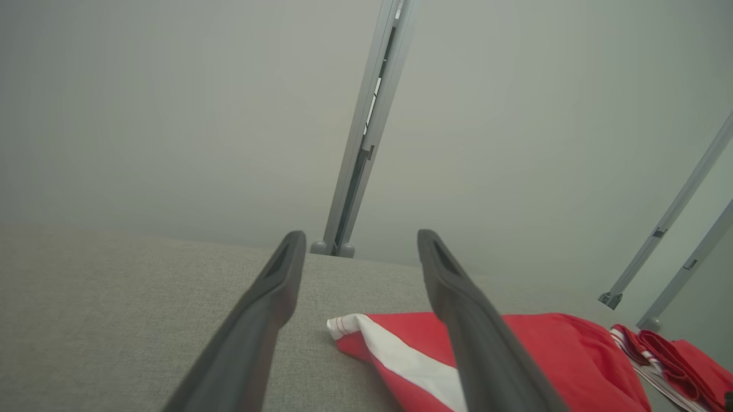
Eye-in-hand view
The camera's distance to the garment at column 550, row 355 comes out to 0.23 m.
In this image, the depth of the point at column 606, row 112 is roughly 0.69 m.
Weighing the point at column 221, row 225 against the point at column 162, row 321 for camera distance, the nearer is the point at column 162, row 321.
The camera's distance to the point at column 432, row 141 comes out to 0.65 m.
